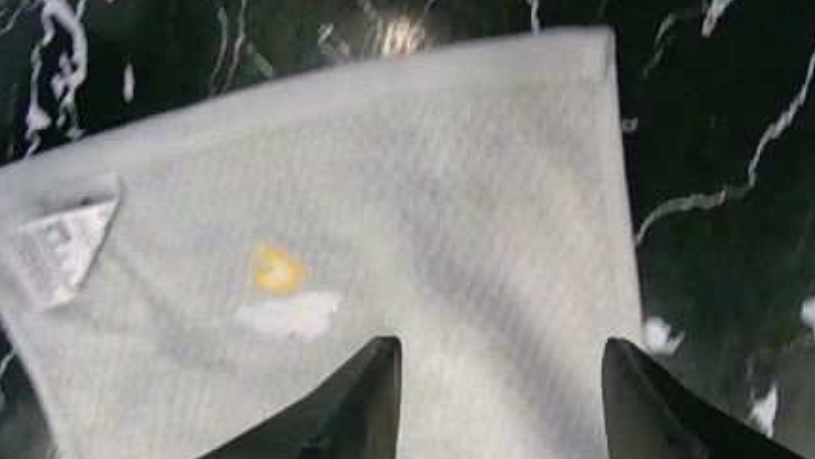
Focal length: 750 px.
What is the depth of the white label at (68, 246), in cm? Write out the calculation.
Actual span ≈ 2.5 cm
Opposite edges: (58, 214), (81, 283)
Span in the image = sqrt((81 - 58)^2 + (283 - 214)^2) = 73 px
Depth = focal length * actual span / span in the image = 750 * 2.5 / 73 = 25.7 cm
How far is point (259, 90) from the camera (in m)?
0.231
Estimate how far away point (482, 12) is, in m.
0.211
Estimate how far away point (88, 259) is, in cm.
26.2
